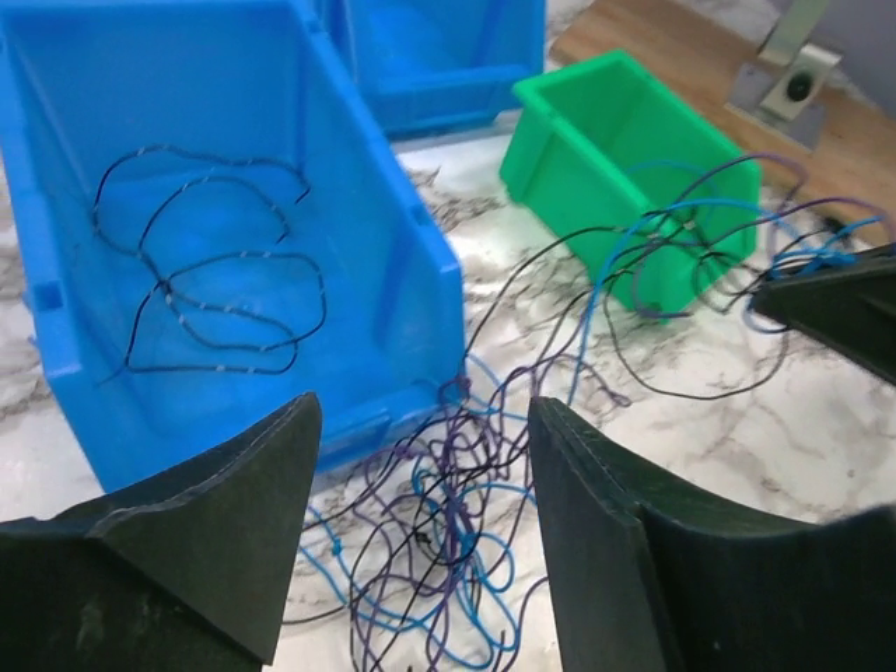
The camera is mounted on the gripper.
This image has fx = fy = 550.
1. To tow the green bin seen at (602, 133) further from the centre of the photo, which side of it should the rope be tied to, right or left?
Right.
2. Which side edge, left or right, could the green bin seen at (602, 133) reach with the shorter sideways trip?
Right.
